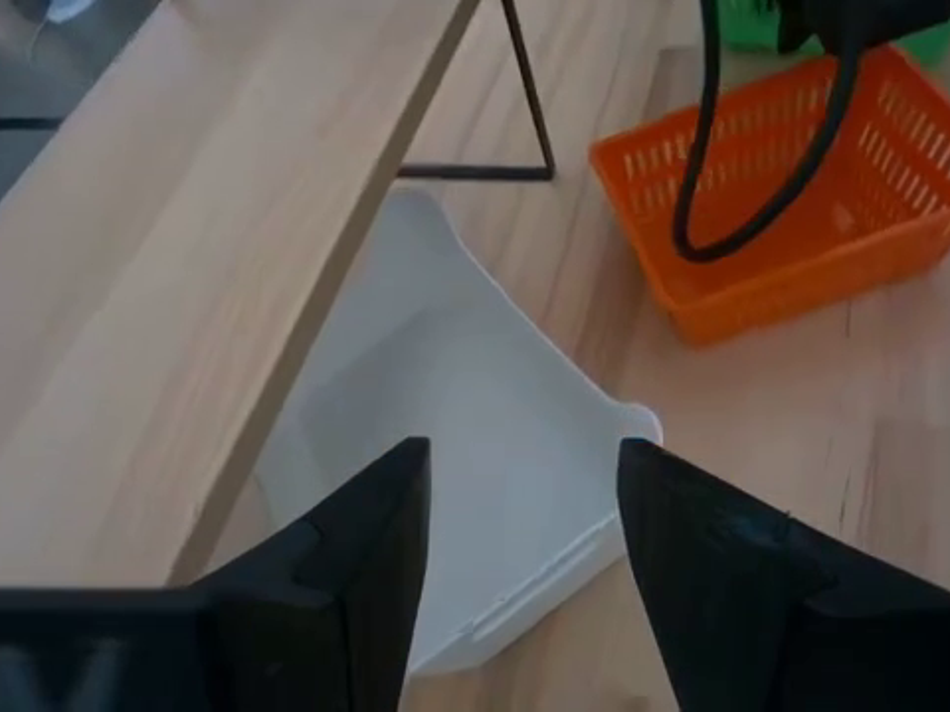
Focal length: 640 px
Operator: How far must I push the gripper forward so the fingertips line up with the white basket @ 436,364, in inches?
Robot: About 9.4 in.
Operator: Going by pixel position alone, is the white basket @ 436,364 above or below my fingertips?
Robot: The white basket @ 436,364 appears above the fingertips in the picture.
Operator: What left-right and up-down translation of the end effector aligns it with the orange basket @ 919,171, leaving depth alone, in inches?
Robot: 7.8 in to the right and 1.5 in up should do it.
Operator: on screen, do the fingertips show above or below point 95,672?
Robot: In the picture, the fingertips are above point 95,672.
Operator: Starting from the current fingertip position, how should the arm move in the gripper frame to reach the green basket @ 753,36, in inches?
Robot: It needs 6.4 in to the right, 4.4 in up and 14.0 in forward.
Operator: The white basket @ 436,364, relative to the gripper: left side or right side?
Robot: Left for the white basket @ 436,364.
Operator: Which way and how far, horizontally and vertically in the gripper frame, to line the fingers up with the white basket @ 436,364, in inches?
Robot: Aligning the claw with the white basket @ 436,364 in the gripper's frame takes 1.3 in to the left and 2.7 in down.
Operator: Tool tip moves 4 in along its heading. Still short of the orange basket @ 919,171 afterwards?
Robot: yes
